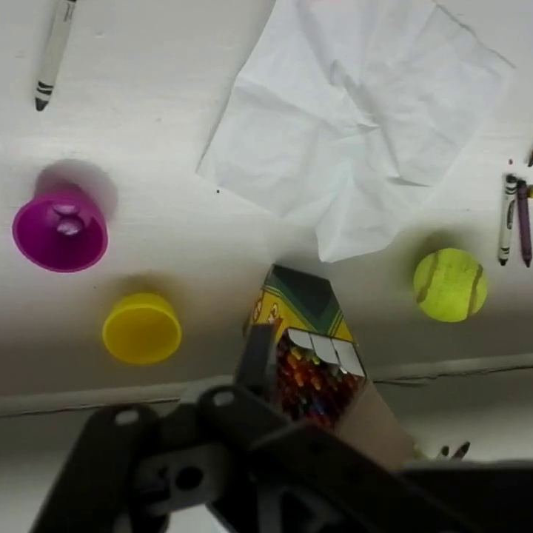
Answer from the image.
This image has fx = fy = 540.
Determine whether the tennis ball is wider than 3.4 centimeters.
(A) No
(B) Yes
(B)
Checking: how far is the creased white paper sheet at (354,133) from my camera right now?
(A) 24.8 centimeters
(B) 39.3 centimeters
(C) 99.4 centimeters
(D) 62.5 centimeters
(B)
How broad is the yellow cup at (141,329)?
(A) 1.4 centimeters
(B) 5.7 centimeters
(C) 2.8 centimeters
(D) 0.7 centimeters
(B)
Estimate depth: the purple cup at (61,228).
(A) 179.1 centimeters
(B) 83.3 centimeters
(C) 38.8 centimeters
(C)
